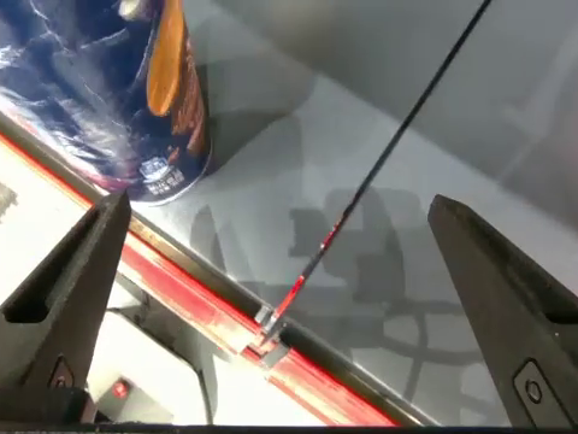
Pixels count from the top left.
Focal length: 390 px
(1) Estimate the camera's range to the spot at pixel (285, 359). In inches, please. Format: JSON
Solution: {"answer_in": 7.8}
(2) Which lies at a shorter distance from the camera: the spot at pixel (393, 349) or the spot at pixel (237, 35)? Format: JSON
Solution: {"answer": "spot at pixel (393, 349)"}
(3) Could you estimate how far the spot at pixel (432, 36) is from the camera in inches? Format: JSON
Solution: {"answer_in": 10.5}
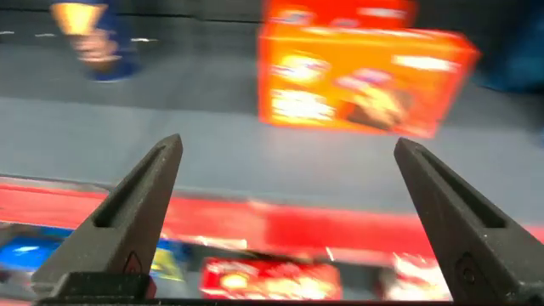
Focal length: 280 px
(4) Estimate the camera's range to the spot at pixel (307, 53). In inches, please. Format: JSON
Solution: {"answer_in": 10.3}
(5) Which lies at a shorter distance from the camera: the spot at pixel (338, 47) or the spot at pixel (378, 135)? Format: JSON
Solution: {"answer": "spot at pixel (338, 47)"}
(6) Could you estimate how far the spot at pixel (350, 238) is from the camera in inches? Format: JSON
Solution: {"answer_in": 9.5}
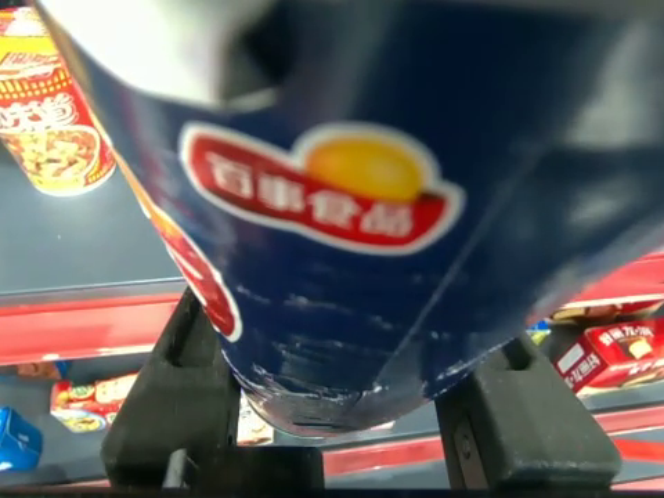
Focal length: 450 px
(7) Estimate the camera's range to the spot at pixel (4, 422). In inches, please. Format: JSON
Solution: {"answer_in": 20.4}
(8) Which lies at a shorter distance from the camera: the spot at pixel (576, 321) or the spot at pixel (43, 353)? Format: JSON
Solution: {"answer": "spot at pixel (43, 353)"}
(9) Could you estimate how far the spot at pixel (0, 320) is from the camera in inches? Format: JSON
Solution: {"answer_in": 10.8}
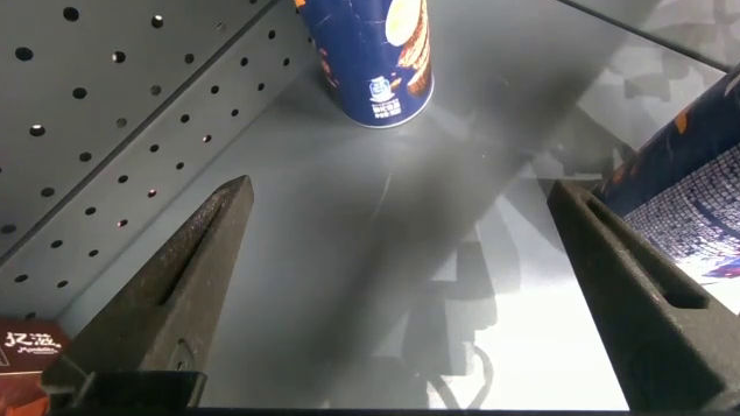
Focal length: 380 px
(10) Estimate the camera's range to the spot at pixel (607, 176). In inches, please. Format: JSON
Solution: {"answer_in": 8.6}
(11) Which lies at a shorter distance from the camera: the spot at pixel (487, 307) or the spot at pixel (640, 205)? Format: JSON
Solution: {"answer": "spot at pixel (640, 205)"}
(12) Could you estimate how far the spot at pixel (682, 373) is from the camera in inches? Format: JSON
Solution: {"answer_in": 2.8}
